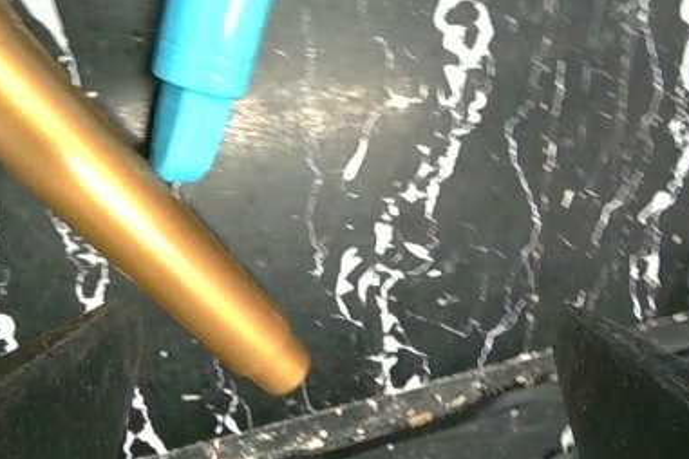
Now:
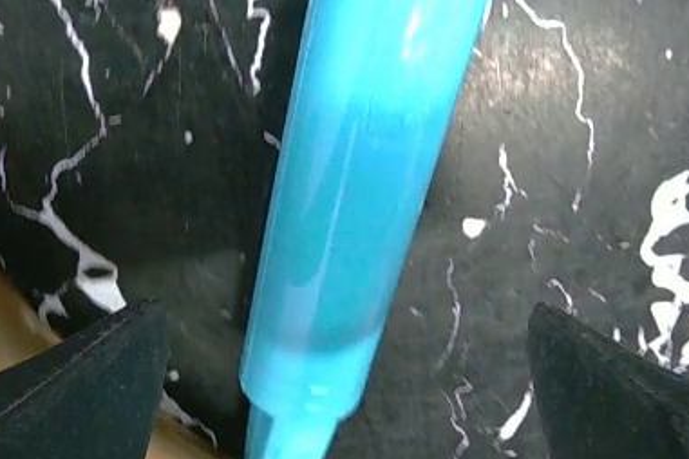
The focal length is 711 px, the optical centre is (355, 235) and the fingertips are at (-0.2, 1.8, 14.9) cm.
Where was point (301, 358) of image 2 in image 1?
[206, 30]
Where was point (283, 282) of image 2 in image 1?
out of view
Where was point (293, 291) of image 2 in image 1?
out of view
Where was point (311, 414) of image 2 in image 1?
[214, 85]
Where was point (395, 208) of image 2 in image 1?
out of view
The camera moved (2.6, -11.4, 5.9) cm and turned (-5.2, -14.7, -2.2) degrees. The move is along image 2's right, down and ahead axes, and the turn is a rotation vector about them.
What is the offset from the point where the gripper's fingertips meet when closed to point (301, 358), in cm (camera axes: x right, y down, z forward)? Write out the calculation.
Same point in image 1: (206, 30)
Lens distortion: small
With the camera's turn undone = (206, 30) rotated by (5.2, 14.7, 2.2) degrees = (398, -40)
Shift in y = -40 - 358 = -398 px
Pixels from centre = -40 - 235 = -275 px
Depth = (focal length × move down - pixels from centre × move ahead) / shift = (711 × (-11.4) - (-275) × 5.9) / (-398) = (-8105.4 - (-1622.5)) / (-398) = -6482.9 / (-398) = 16.3 cm
Right of the camera = (x - centre x) × depth / focal length = (301 - 355) × 16.3 / 711 = -1.2 cm
Down from the camera = (y - centre y) × depth / focal length = (358 - 235) × 16.3 / 711 = 2.8 cm
From the fingertips = (right, down, depth) - fingertips = (-1.2, 2.8, 16.3) - (-0.2, 1.8, 14.9) = (-1.0, 1.0, 1.4) cm
Would the fingertips close on that exact spot? maybe
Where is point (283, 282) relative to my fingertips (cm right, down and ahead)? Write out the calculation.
Same point in image 1: out of view, so can't triangulate
Depth by eye ≈ 15.6 cm
Right of the camera = (x - centre x) × depth / focal length = (283 - 355) × 15.6 / 711 = -1.6 cm
Down from the camera = (y - centre y) × depth / focal length = (282 - 235) × 15.6 / 711 = 1.0 cm
From the fingertips = (right, down, depth) - fingertips = (-1.6, 1.0, 15.6) - (-0.2, 1.8, 14.9) = (-1.4, -0.8, 0.7) cm
Would the fingertips close on that exact spot? maybe
